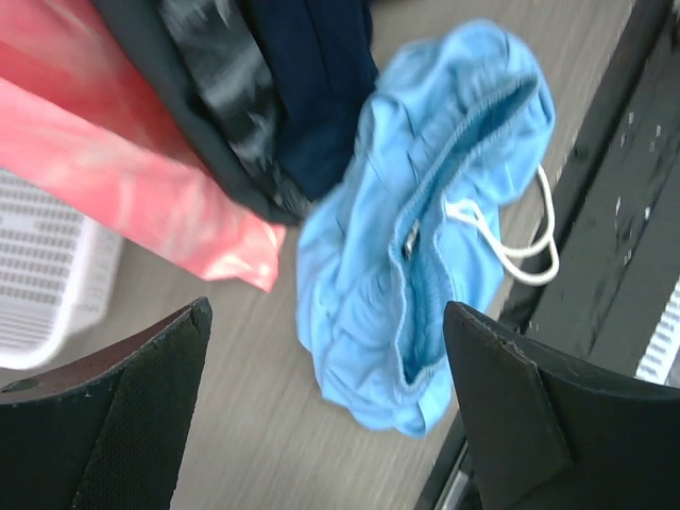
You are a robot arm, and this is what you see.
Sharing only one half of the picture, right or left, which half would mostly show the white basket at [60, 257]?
left

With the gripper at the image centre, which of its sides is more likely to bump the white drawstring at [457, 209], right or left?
right

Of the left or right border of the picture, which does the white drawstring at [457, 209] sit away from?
left

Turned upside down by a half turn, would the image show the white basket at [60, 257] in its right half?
yes

